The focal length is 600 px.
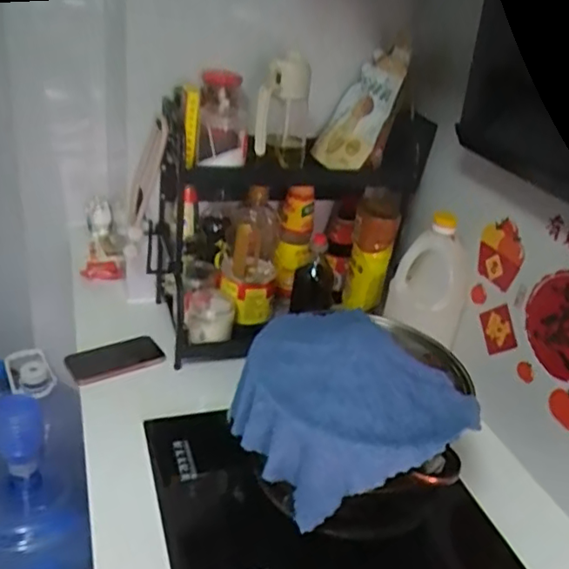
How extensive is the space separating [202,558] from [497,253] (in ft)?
2.739

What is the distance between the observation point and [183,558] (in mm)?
1243

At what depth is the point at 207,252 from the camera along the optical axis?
1077 mm

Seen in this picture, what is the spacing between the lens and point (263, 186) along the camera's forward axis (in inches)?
38.71

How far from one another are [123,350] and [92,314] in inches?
8.07

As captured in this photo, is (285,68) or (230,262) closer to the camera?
(285,68)

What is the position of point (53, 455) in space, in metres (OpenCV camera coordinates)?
(-0.578, 0.428, 1.498)

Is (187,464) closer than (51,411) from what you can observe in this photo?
Yes

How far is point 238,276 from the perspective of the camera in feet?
3.291

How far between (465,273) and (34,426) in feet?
2.970

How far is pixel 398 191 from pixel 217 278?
35.4cm

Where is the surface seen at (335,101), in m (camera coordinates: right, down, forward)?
(0.090, -0.323, 1.055)

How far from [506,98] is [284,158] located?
0.336 meters

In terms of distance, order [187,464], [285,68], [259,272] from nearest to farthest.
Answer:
[187,464] → [285,68] → [259,272]

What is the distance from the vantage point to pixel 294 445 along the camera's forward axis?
0.630m

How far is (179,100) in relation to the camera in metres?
0.936

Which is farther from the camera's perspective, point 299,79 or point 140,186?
point 140,186

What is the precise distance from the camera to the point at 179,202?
39.53 inches

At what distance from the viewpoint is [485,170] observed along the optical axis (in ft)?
3.019

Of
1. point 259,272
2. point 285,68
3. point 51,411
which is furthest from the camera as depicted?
point 51,411

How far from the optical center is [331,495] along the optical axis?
0.617 metres

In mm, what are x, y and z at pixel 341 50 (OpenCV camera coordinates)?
(91, -373, 952)

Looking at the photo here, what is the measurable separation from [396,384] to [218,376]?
1.431 feet
